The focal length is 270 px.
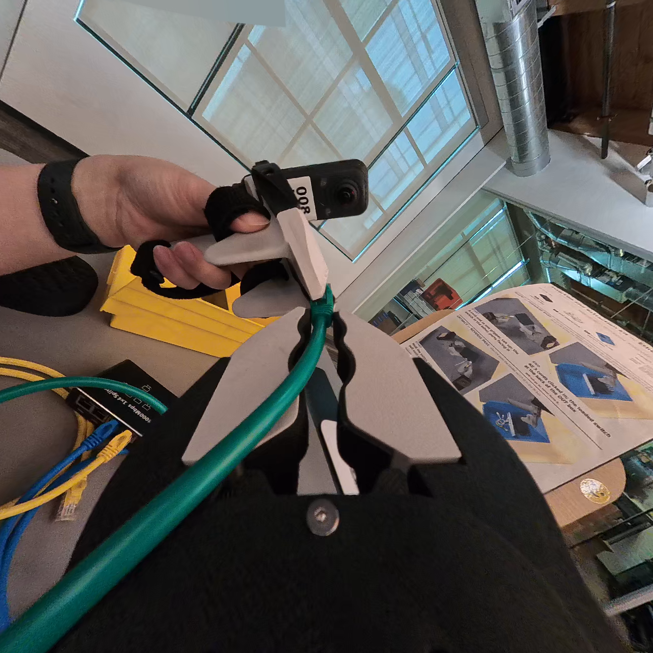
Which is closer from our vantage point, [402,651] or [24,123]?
[402,651]

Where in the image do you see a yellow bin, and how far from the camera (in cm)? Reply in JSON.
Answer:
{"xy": [169, 318], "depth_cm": 38.2}

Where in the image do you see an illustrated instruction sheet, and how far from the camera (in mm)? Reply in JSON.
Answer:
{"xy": [530, 382], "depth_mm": 402}

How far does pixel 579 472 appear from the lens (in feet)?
1.073

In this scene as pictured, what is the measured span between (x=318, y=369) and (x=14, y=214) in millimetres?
590

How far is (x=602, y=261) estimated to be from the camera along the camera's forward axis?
3007 mm

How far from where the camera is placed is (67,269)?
35.9 cm

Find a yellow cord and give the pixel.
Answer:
(113, 447)

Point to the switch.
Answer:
(141, 380)

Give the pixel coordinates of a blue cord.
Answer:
[95,438]

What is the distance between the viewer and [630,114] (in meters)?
2.454

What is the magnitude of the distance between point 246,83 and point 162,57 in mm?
585

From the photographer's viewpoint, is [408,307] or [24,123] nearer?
[24,123]

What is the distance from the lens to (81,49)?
5.792 ft

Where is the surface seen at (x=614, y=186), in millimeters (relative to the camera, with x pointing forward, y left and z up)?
(2328, -2449, 1186)

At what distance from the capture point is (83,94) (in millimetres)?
1890

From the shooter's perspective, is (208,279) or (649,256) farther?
(649,256)

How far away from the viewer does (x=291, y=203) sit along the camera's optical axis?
0.155 m

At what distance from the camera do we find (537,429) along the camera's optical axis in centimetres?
36.7

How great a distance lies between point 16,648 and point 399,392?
82 millimetres

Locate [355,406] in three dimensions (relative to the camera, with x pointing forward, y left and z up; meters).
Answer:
(0.077, -0.008, -0.023)
